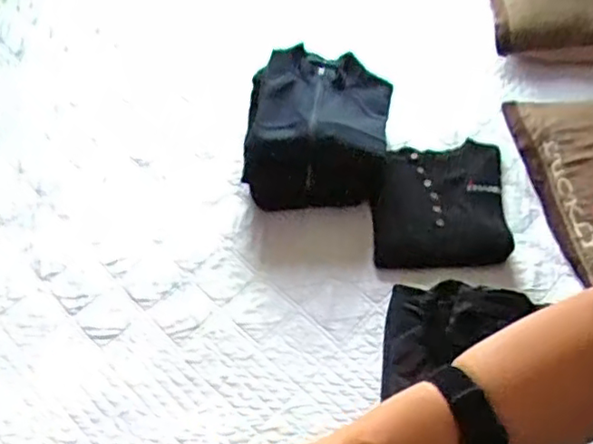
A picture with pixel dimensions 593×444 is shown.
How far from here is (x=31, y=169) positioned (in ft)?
4.118

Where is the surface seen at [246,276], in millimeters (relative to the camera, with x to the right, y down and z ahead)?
(-88, 96, 1068)

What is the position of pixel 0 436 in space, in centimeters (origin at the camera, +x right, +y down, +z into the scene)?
(-44.0, 31.9, 91.1)

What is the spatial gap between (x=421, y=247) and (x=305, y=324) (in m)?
0.278

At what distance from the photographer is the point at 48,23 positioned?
1.549 metres

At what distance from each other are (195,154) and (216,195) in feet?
0.376

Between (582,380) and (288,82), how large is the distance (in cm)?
91.3

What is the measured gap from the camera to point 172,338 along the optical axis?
3.290 ft

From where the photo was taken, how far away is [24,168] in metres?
1.258

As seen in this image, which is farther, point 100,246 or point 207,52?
point 207,52

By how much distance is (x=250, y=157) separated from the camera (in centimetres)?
113.7

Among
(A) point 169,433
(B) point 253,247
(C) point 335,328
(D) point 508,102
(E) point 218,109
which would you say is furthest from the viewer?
(D) point 508,102

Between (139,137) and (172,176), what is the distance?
5.38 inches

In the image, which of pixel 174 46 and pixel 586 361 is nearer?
pixel 586 361

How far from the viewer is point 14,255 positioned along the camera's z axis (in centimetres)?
112.4

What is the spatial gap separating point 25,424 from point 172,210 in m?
0.442

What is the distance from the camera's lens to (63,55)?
4.770ft

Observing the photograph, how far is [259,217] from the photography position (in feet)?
3.771

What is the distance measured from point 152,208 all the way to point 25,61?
58.8 cm

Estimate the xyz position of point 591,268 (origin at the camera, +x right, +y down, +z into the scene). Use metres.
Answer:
(0.484, 0.077, 1.005)

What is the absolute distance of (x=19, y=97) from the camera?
1384 millimetres

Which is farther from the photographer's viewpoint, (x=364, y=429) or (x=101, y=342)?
(x=101, y=342)

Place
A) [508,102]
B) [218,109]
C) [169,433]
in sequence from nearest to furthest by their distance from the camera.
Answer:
[169,433]
[218,109]
[508,102]
